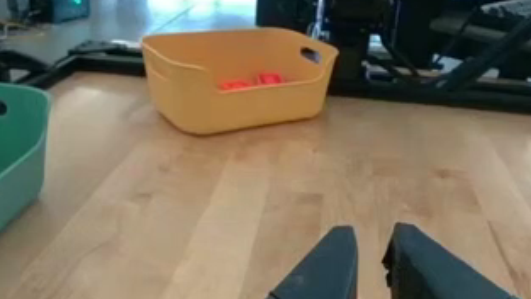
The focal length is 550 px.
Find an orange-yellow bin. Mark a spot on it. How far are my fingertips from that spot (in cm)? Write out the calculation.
Where the fingertips would meet: pixel (374, 260), depth ≈ 11.0 cm
Orange-yellow bin: pixel (223, 112), depth ≈ 56.9 cm
Ahead = object depth − fingertip depth = 56.9 − 11.0 = 45.9 cm
Right of the fingertips ≈ -11.4 cm
Down from the fingertips ≈ -7.1 cm
Distance = √(ahead² + right² + down²) = √(45.9² + (-11.4)² + (-7.1)²) = 47.8 cm
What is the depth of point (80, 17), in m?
4.448
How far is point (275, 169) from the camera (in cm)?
52.3
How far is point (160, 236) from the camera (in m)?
0.401
